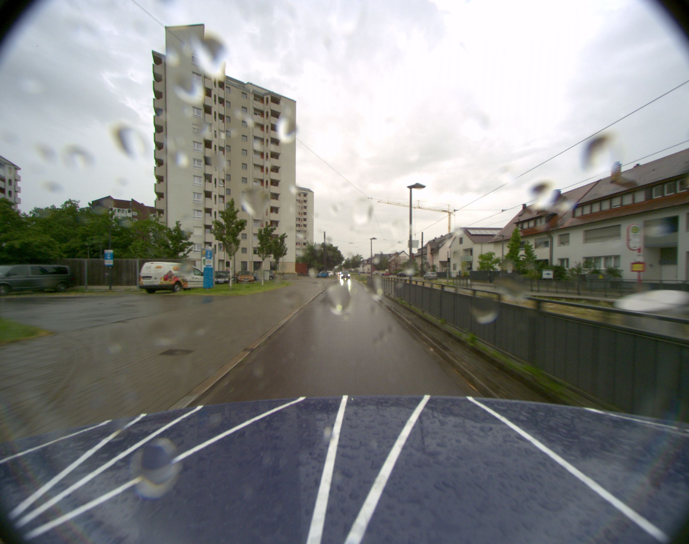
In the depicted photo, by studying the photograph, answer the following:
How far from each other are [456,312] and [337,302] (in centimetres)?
809

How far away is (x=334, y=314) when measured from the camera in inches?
356

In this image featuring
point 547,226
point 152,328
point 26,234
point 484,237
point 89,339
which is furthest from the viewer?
point 484,237

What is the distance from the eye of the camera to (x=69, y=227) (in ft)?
142

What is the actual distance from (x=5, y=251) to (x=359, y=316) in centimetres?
2546

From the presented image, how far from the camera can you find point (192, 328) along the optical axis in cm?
666

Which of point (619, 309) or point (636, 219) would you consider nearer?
point (619, 309)

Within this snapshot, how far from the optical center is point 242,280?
27195 mm

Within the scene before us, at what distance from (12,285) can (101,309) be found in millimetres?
12745

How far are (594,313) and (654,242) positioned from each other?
61.6 feet

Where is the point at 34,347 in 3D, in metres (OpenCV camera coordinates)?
(-6.23, 1.45, 4.84)

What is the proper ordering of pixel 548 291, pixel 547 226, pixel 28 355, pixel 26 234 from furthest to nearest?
pixel 547 226
pixel 26 234
pixel 548 291
pixel 28 355

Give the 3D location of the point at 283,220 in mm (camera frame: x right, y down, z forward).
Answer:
(-12725, -11109, 49305)

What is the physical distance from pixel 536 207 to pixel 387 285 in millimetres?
37039

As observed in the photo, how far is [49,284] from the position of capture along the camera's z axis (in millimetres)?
16474

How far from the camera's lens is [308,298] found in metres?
14.1

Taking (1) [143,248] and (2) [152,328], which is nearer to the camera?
(2) [152,328]

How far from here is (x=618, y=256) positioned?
22406 mm

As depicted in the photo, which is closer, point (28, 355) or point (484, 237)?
point (28, 355)

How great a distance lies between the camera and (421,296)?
7139mm

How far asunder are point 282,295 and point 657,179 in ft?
110

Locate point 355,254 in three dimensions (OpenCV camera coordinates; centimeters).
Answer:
(283, -592, 7115)

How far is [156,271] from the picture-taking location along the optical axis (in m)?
13.5
